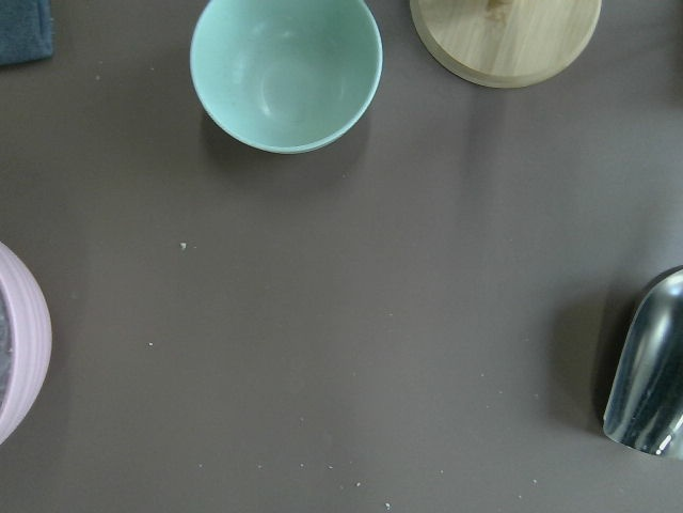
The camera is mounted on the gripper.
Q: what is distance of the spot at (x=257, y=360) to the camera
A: The depth is 15.4 in.
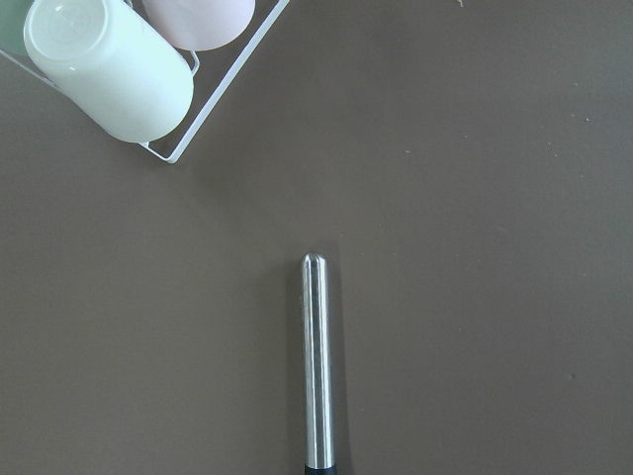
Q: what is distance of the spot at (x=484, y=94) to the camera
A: The depth is 15.6 in.
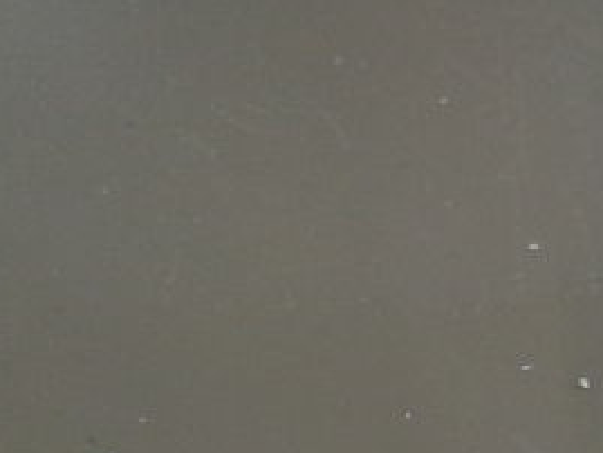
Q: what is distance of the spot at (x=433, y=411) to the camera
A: The depth is 8.8 in.
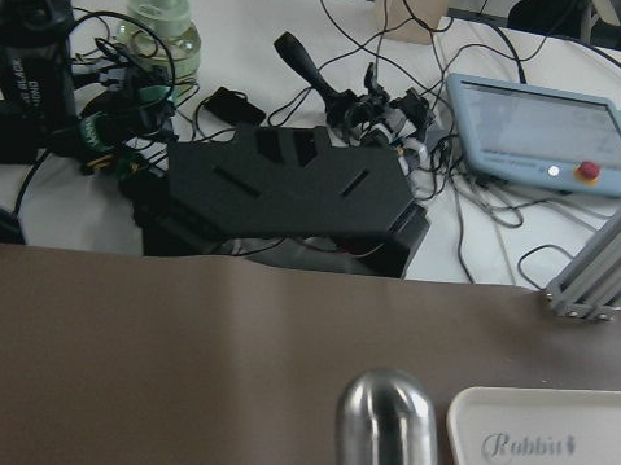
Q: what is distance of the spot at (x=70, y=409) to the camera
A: The depth is 17.3 in.
